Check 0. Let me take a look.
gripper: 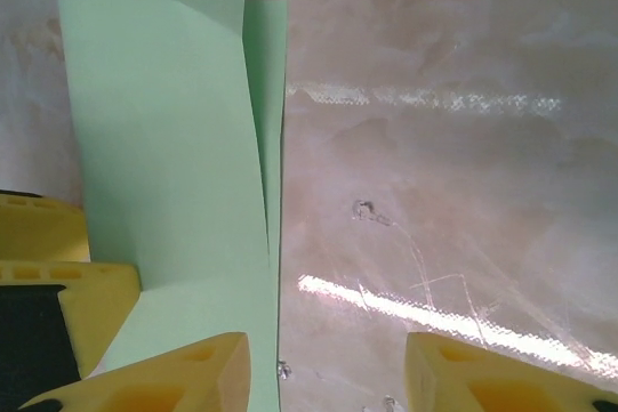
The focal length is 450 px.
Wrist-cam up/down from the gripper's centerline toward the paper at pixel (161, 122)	up
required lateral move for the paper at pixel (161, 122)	left
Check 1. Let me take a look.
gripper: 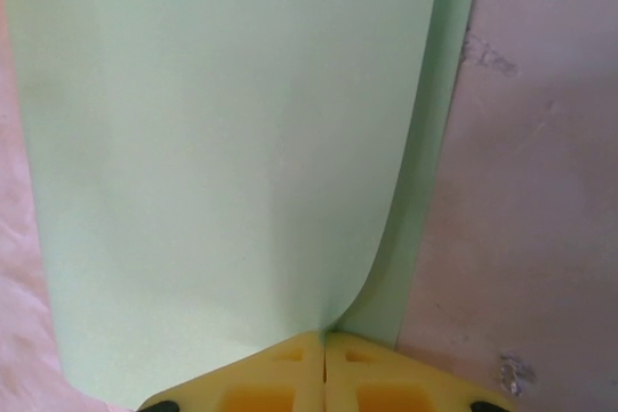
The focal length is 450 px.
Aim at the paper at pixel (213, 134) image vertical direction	up
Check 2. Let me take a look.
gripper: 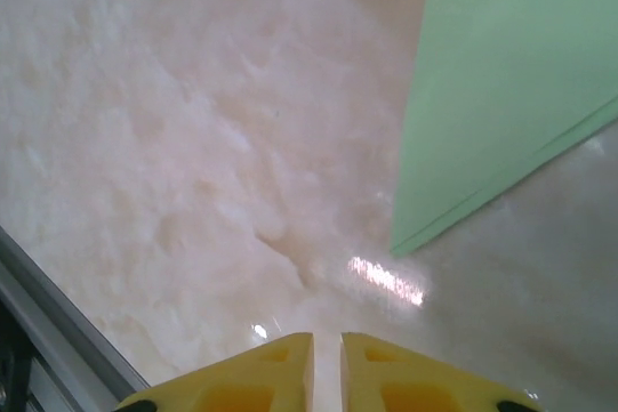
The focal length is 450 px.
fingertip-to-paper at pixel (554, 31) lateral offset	45 millimetres to the right
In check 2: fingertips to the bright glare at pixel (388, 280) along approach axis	24 millimetres
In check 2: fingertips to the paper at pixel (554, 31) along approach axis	25 millimetres
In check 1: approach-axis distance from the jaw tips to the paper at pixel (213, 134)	11 millimetres
